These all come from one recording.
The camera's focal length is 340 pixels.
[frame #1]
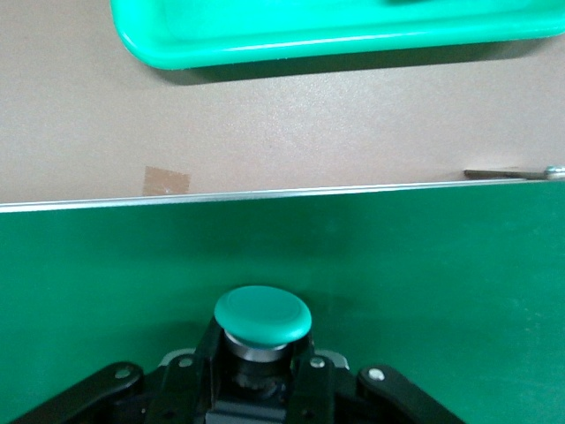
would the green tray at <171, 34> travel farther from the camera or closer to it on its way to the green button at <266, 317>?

Closer.

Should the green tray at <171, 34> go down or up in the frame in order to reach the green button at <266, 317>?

Down.

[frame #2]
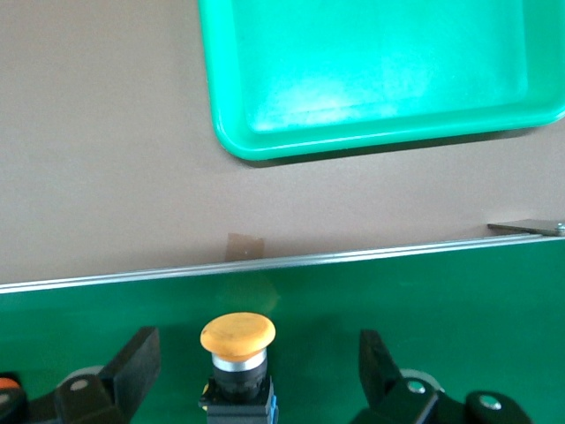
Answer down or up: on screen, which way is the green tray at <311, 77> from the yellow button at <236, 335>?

Up.

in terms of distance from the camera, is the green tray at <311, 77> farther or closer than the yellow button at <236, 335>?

Farther.

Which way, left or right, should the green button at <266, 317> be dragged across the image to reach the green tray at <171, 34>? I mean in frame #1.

Left.

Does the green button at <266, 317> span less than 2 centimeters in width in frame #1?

No.

